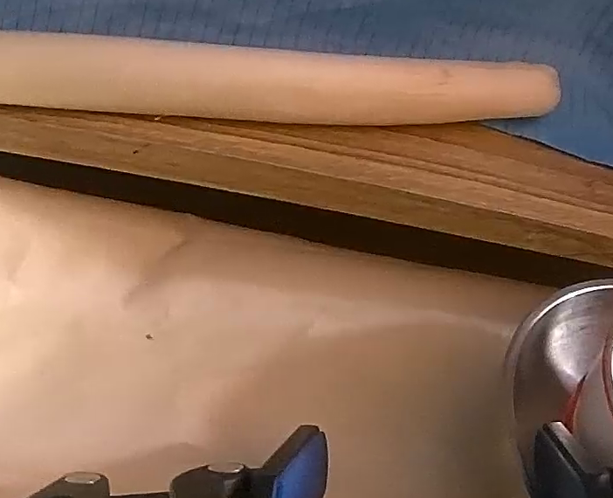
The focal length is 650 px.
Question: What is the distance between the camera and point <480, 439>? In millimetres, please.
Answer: 193mm.

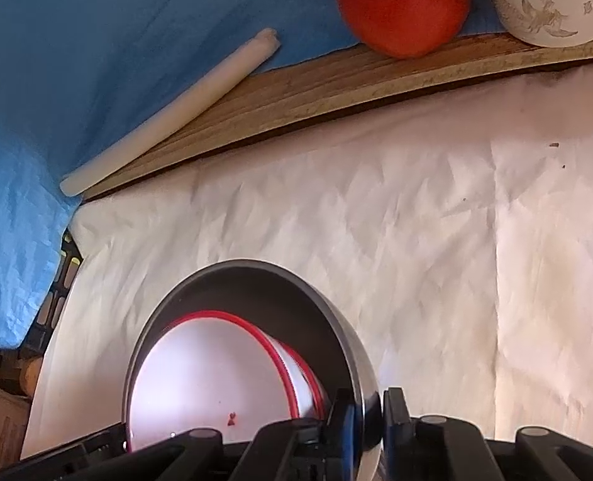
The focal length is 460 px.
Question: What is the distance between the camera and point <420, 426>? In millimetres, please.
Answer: 94mm.

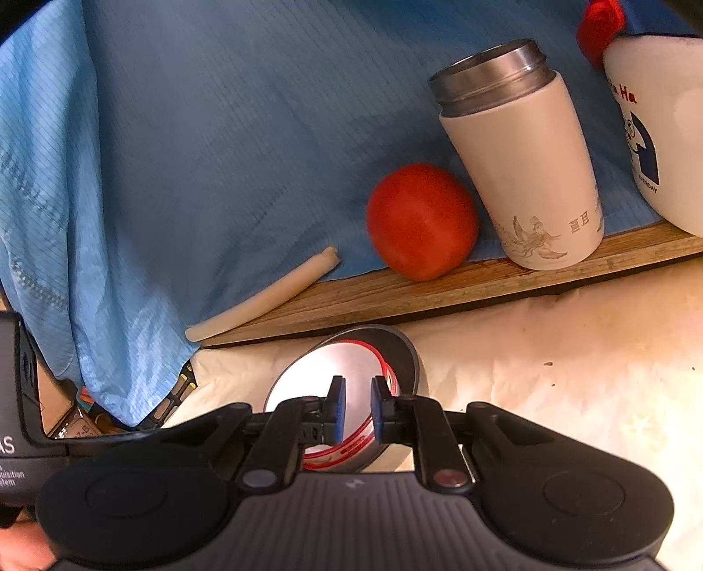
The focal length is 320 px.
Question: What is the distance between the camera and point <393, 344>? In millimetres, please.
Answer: 193mm.

